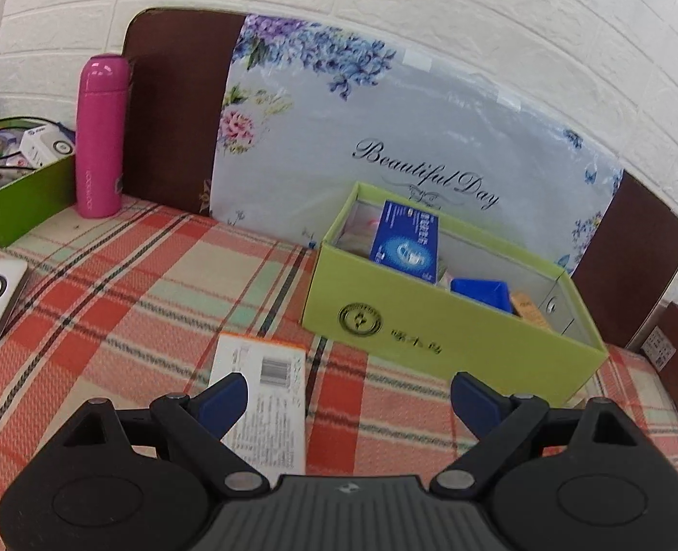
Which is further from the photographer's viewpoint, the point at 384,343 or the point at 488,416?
the point at 384,343

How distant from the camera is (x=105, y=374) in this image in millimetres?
211

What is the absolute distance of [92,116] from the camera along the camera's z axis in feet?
0.99

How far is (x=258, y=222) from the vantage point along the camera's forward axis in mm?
434

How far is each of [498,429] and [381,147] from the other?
342 mm

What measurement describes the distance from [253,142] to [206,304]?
191mm

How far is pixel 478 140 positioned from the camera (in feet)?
1.15

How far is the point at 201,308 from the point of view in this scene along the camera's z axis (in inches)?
11.60

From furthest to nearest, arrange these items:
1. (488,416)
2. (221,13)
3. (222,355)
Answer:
(221,13)
(222,355)
(488,416)

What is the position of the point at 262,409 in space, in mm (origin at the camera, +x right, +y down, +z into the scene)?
(-49, 86, 216)

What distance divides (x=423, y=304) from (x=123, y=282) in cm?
26.4

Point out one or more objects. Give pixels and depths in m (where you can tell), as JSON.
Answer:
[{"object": "light green box", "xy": [450, 339], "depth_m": 0.281}, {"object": "pink bottle", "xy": [100, 136], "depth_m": 0.320}, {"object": "blue medicine box", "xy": [407, 242], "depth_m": 0.304}, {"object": "darker green box", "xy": [10, 194]}]

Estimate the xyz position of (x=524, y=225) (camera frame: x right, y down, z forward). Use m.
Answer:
(0.224, -0.062, 0.392)

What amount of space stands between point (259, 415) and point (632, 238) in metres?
0.51

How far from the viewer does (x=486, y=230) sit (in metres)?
0.40

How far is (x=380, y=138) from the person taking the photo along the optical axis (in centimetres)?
36.4

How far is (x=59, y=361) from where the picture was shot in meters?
0.20

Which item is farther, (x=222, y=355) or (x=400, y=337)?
(x=400, y=337)
